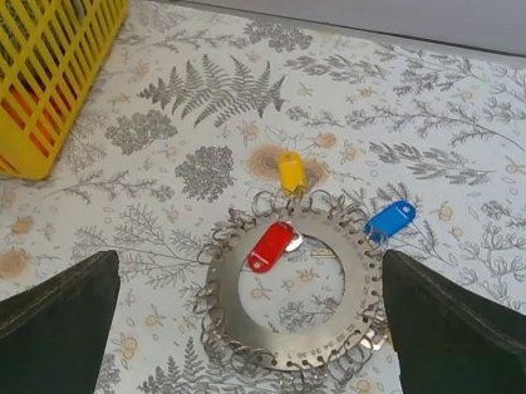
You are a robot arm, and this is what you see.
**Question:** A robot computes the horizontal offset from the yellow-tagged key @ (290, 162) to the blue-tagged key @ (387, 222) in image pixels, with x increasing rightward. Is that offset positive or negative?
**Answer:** positive

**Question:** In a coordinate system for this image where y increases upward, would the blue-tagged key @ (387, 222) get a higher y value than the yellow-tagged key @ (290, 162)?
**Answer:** no

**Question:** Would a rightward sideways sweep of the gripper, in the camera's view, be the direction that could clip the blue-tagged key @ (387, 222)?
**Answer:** yes

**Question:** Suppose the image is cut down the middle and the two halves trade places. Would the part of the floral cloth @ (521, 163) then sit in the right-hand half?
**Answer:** no

